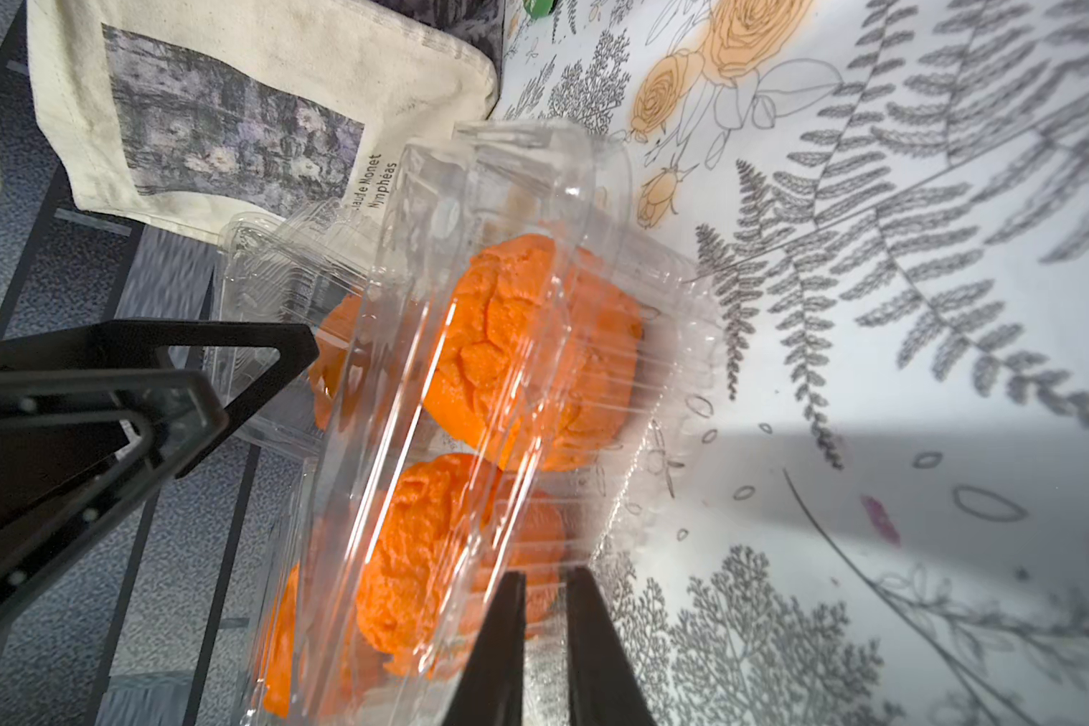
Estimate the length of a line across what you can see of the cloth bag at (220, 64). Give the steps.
Physical span ~ 31.1 cm
Opposite edges: (29, 64), (493, 64)
Span in the image = 493 - 29 = 464 px
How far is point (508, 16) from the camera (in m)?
0.365
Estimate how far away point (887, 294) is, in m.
0.095
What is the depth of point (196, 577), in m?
0.568
